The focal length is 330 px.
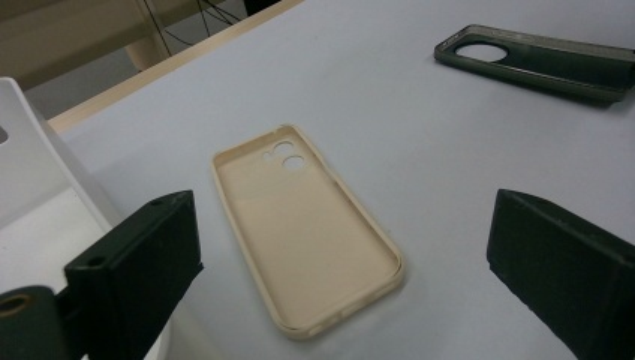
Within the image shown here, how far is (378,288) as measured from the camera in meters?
0.183

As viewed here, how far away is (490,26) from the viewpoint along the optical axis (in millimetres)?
387

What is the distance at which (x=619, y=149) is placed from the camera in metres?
0.236

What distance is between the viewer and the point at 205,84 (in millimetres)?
385

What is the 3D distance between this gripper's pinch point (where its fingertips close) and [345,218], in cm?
11.3

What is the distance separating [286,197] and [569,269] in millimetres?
192

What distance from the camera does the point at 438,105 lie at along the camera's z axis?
0.299 m

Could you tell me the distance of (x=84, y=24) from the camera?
53.15 inches

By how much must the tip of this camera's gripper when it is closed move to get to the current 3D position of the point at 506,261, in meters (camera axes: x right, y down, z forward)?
(0.042, 0.014, -0.026)

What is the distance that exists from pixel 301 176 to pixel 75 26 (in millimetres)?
1592

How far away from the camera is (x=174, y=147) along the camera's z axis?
0.306 metres

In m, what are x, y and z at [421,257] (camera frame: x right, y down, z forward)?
(0.064, 0.047, 0.198)

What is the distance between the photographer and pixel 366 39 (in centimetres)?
40.8

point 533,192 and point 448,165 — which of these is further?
point 448,165

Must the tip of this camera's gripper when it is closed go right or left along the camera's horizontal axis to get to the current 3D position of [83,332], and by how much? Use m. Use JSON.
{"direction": "left", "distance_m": 0.053}

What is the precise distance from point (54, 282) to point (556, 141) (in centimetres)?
37.6

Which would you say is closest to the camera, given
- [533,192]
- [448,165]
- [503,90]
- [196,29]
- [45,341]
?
[45,341]

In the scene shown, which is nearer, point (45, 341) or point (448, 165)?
point (45, 341)

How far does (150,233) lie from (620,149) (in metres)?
0.309

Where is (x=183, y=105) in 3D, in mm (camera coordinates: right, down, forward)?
(-147, -83, 357)

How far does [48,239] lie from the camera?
244 millimetres

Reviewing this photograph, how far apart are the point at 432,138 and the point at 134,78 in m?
0.433

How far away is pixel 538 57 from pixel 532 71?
0.029 metres

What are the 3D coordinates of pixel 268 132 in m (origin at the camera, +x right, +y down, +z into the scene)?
(-0.042, -0.042, 0.285)

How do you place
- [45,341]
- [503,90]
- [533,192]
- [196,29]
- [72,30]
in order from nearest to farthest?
[45,341] → [533,192] → [503,90] → [72,30] → [196,29]

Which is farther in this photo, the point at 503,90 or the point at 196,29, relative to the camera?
the point at 196,29

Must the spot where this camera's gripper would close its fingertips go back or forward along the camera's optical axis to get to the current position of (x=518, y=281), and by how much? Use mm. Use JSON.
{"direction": "back", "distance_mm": 30}
